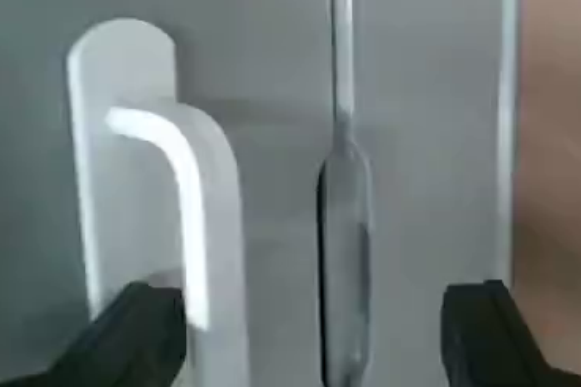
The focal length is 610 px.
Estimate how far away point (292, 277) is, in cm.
21.3
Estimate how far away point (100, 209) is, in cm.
14.6
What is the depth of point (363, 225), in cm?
24.5
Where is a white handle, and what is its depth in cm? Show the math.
Location: (155, 226)
Opposite edges: (85, 256), (242, 242)
Size in pixels = √((242 - 85)² + (256 - 242)²) = 158 px
True size ≈ 3.9 cm
Depth = focal length · true size / size in pixels = 610 · 3.9 / 158 = 15.1 cm
